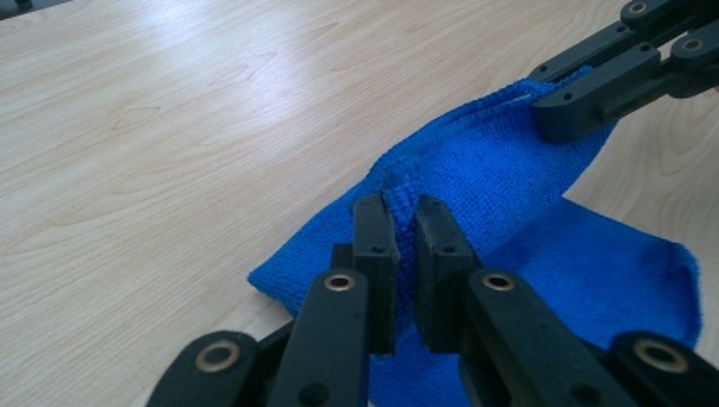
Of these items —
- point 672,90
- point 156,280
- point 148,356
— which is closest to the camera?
point 672,90

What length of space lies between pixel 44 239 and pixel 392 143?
0.20m

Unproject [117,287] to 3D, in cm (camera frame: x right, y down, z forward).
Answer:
(-11.3, 3.9, 17.1)

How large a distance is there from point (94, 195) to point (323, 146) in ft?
0.43

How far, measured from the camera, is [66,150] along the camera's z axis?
0.723 ft

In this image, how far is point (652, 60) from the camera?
119 mm

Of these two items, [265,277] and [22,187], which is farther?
[22,187]

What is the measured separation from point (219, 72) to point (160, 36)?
75mm

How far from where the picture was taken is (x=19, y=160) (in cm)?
21.4

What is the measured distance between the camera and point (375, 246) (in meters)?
0.08

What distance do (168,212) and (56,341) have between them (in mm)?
73

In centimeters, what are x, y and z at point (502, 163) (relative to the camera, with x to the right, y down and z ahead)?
(4.9, -1.4, 12.5)

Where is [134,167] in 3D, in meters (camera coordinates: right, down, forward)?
(-0.133, -0.022, 0.215)

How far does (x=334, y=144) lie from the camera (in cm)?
23.5

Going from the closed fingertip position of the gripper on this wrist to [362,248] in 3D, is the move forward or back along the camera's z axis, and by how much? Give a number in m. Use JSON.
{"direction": "back", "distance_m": 0.035}

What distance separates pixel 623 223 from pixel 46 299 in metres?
0.29

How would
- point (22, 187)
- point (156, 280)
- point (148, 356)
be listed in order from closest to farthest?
point (148, 356) → point (156, 280) → point (22, 187)

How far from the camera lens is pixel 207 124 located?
0.788ft

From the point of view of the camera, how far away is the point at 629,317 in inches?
6.78

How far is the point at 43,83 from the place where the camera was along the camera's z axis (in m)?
0.26

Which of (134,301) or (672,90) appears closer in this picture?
(672,90)

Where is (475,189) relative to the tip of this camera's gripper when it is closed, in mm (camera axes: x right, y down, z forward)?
(27, -12, 4)

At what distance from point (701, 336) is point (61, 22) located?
1.579 ft

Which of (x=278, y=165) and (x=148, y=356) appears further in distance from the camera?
(x=278, y=165)

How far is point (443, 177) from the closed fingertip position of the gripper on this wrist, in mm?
23

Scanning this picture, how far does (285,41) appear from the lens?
307mm

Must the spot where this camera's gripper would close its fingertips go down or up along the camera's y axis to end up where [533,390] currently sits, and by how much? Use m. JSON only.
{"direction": "down", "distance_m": 0.016}
